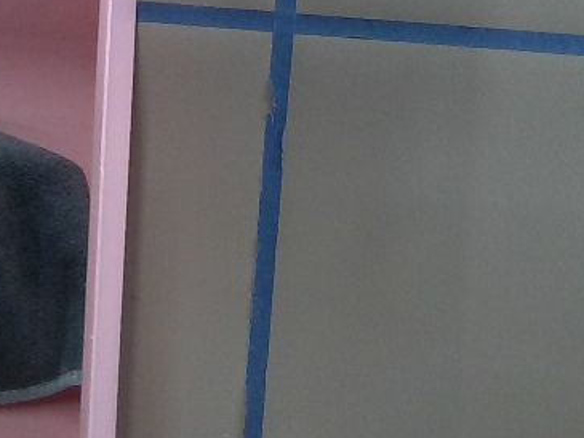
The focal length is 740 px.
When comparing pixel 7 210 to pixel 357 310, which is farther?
pixel 357 310

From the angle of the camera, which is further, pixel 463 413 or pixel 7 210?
pixel 463 413

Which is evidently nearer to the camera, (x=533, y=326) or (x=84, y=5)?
(x=84, y=5)

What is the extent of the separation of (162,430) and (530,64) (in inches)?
10.10

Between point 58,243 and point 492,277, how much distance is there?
0.210 metres

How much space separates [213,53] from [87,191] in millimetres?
91

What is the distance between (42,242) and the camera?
33.9 cm

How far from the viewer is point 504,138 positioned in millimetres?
370

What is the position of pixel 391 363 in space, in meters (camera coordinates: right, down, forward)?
(0.049, 0.071, 0.374)

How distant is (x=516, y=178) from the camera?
0.372 meters

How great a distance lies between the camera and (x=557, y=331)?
378 mm

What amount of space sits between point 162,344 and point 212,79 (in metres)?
0.133

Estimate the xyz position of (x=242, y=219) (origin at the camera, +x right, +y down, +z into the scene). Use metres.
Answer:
(-0.025, 0.000, 0.366)

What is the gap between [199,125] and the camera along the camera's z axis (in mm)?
361

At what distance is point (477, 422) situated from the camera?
1.242ft

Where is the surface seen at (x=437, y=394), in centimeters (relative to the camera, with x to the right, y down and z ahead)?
(7.1, 8.6, 37.7)

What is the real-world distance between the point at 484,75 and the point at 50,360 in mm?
249

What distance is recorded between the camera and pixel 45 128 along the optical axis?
355 mm

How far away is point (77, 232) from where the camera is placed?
0.339 metres

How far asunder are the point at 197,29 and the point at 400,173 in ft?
0.405

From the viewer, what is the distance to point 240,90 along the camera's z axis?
361mm
